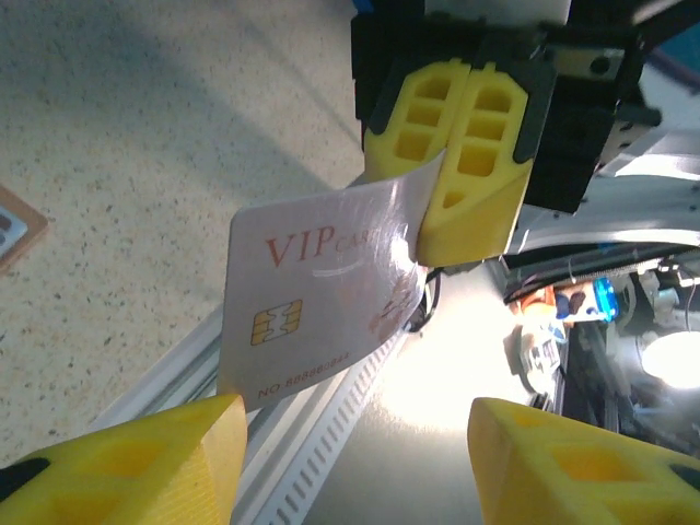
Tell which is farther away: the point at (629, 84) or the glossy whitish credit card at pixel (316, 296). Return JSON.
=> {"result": "point at (629, 84)"}
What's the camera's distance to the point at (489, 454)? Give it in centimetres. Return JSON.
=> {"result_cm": 8}
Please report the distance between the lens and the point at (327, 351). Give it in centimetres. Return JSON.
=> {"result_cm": 10}
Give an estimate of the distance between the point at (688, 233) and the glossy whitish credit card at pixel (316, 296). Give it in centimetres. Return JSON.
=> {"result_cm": 43}
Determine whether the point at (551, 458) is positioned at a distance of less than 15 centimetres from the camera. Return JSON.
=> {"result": true}
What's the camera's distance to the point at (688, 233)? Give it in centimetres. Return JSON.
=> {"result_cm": 38}
